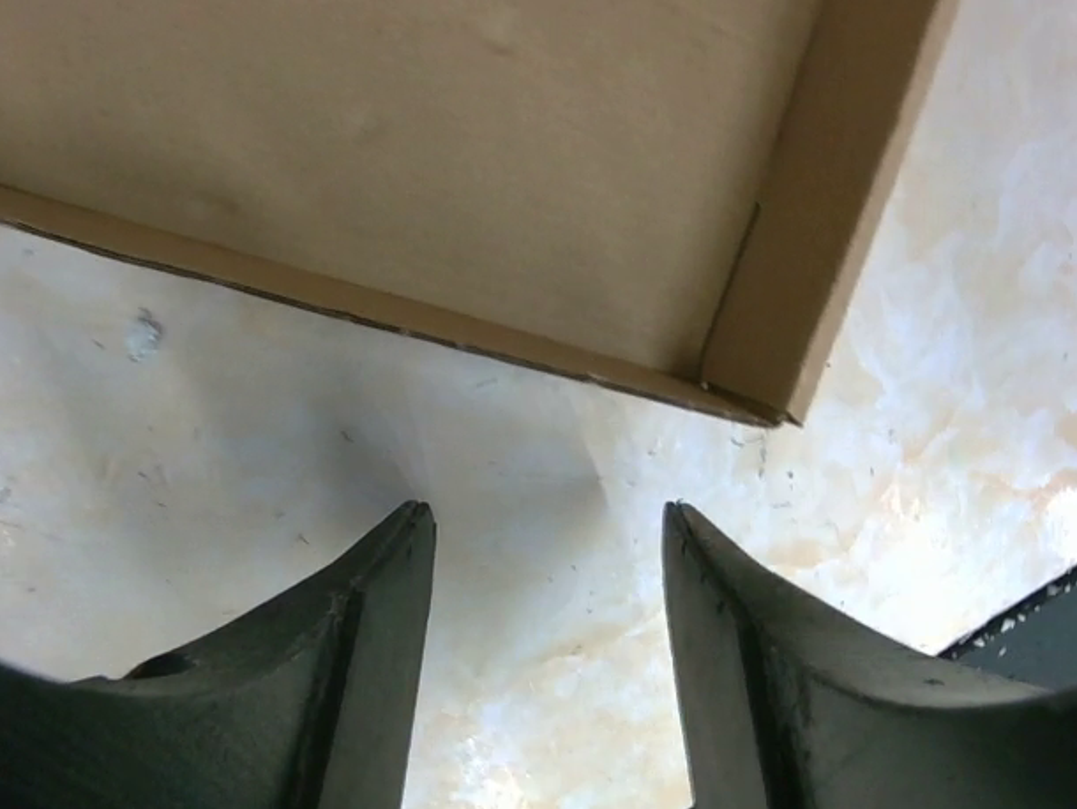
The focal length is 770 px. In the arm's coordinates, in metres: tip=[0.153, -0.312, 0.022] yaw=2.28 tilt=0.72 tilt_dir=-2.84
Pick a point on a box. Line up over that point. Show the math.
Box: at (551, 184)
Spot straight below the gripper: (526, 504)
Offset right in the picture ≈ 0.004 m
Offset up in the picture ≈ 0.064 m
Picture right, in the arm's axes = (cos(yaw), sin(yaw)) = (cos(2.28), sin(2.28)) = (-0.651, 0.759)
Picture up, in the arm's axes = (-sin(yaw), cos(yaw)) = (-0.759, -0.651)
Move = offset right * picture right + offset up * picture up = 0.004 * (-0.651, 0.759) + 0.064 * (-0.759, -0.651) = (-0.051, -0.039) m
New position = tip + move = (0.153, -0.312) + (-0.051, -0.039) = (0.102, -0.351) m
Length of the move = sqrt((-0.051)^2 + (-0.039)^2) = 0.064 m
Lined up before moving (within 0.02 m)? 0.064 >= 0.02, so no
